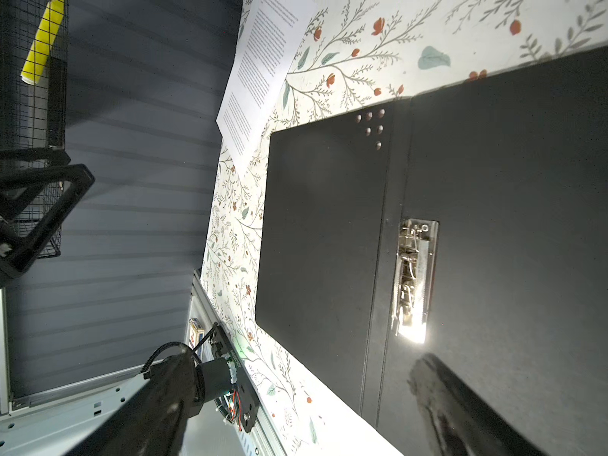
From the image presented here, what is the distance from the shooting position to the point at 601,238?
0.146m

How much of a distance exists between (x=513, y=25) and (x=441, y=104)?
0.061 meters

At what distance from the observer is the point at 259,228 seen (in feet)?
1.483

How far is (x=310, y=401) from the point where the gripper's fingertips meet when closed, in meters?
0.295

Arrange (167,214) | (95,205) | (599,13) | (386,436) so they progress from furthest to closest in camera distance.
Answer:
(167,214) → (95,205) → (386,436) → (599,13)

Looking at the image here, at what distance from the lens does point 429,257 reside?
220 mm

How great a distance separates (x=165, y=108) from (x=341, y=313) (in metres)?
0.545

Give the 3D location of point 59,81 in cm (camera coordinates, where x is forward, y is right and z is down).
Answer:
(34.7, -33.2, -18.7)

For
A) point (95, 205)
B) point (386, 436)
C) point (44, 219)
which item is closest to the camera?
point (44, 219)

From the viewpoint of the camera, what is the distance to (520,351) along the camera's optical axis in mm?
173

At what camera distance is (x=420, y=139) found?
0.748 ft

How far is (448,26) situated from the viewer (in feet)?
0.693

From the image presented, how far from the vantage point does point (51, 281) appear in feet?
1.803

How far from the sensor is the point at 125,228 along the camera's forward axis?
1.951 ft

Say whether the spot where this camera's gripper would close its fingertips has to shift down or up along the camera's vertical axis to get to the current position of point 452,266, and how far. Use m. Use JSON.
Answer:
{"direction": "up", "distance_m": 0.020}

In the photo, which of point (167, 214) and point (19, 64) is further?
point (167, 214)

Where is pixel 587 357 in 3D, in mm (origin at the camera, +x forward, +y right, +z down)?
(150, 166, 71)

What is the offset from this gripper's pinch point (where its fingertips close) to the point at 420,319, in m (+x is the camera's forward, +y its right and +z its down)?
(0.131, 0.102, 0.027)

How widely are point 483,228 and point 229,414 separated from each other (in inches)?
21.55

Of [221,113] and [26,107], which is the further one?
[221,113]

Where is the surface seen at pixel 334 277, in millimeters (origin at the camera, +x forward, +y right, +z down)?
(308, 36, 55)

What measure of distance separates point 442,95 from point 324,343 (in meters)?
0.277

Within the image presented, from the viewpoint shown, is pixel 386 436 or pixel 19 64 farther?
pixel 19 64

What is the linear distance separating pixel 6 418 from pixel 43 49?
444 mm

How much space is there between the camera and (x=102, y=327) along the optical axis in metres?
0.643

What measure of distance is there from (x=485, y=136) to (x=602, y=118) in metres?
0.057

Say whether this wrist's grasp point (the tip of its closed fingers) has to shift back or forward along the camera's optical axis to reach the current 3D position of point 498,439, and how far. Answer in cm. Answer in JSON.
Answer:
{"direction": "back", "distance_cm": 3.5}
